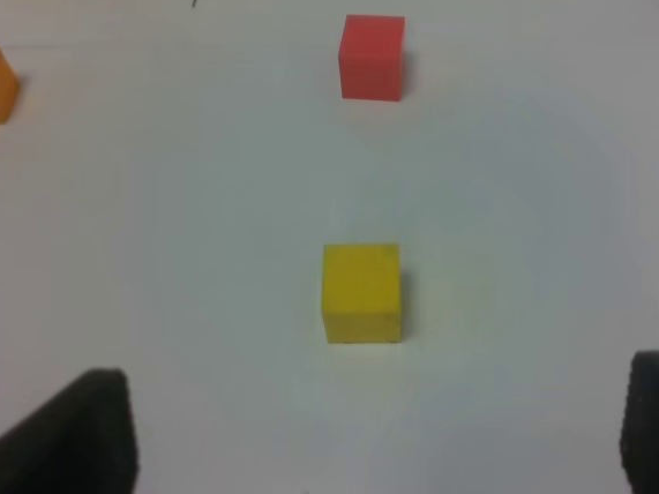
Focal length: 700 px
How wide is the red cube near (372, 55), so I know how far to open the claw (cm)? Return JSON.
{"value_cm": 4.1}
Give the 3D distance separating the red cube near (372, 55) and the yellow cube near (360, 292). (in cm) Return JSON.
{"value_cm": 17.7}
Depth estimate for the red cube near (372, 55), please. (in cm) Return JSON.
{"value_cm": 45.6}
